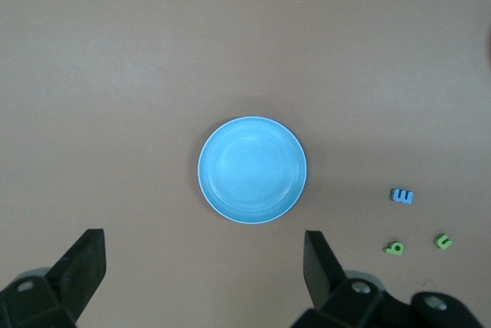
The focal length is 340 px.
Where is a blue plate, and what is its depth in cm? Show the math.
Location: (252, 160)
Edges: (198, 170), (306, 170)
Apparent size = 306 - 198 = 108 px
Real size ≈ 19.9 cm
Distance = focal length * real size / apparent size = 340 * 19.9 / 108 = 62.6 cm
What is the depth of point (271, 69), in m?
0.64
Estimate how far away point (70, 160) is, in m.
0.64
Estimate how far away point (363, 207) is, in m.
0.65
